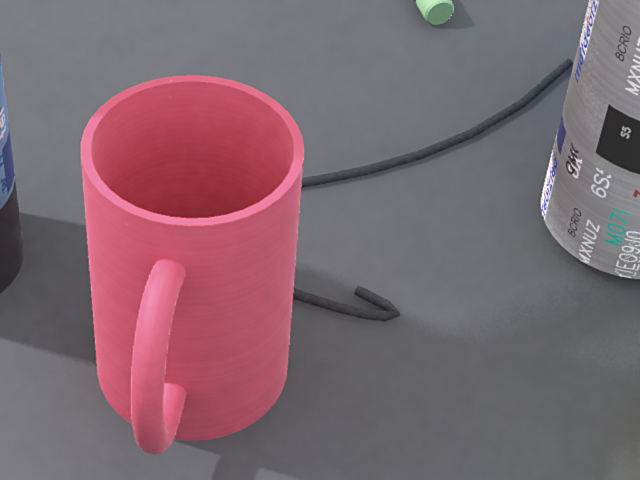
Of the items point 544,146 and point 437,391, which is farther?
point 544,146

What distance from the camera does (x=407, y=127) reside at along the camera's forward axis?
617 millimetres

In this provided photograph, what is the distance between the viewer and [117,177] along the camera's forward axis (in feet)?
1.56

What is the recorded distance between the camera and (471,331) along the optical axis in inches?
21.21

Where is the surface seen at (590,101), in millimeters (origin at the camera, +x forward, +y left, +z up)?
(517, -98, 50)

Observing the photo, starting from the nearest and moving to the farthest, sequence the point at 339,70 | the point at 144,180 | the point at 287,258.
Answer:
the point at 287,258 → the point at 144,180 → the point at 339,70

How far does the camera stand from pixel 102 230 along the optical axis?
43.9cm

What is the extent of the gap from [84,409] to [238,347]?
0.233 ft

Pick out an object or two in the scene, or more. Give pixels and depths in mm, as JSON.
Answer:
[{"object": "mug", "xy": [192, 261], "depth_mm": 431}]

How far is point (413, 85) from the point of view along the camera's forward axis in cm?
63.7

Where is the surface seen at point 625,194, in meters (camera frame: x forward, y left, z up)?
(0.527, -0.112, 0.017)

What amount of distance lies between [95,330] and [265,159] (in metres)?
0.08

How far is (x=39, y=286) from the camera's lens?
1.774 feet

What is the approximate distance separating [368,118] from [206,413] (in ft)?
0.60

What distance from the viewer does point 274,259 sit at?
1.472 ft

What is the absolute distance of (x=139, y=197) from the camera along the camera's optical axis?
493 millimetres

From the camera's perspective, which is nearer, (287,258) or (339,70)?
(287,258)

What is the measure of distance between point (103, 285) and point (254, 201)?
0.07m
